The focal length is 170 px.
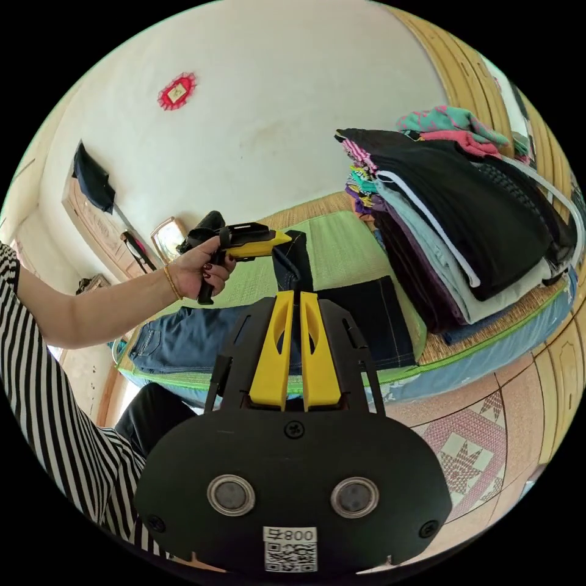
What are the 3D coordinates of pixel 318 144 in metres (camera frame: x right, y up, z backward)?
(0.128, 0.875, -0.749)

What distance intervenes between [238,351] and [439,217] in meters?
0.35

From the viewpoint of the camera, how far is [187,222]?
3.437ft

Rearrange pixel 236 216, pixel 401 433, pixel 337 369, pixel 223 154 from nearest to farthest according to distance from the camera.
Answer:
pixel 401 433
pixel 337 369
pixel 223 154
pixel 236 216

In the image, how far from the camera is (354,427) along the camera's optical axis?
4.5 cm

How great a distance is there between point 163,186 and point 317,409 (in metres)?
1.45

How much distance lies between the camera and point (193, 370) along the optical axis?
0.47 metres

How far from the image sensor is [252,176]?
88.6cm

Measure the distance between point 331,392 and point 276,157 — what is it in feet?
3.76

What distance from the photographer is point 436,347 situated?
272mm

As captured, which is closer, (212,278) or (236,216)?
(212,278)

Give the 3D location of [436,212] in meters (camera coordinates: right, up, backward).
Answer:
(0.245, 0.149, -0.221)

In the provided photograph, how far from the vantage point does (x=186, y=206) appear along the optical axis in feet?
3.15

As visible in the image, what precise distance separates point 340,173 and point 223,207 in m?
0.79

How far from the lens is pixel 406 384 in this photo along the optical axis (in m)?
0.28

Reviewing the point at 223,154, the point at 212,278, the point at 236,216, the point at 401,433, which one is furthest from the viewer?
the point at 236,216

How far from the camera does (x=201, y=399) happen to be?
0.46 metres

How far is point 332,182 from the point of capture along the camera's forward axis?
0.92 metres

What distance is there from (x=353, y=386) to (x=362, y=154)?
0.71m

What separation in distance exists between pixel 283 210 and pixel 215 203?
46.5 centimetres

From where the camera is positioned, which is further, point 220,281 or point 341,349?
point 220,281

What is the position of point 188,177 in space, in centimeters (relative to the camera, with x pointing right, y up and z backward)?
(-69.8, 77.5, -82.7)

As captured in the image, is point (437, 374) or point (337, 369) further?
point (437, 374)
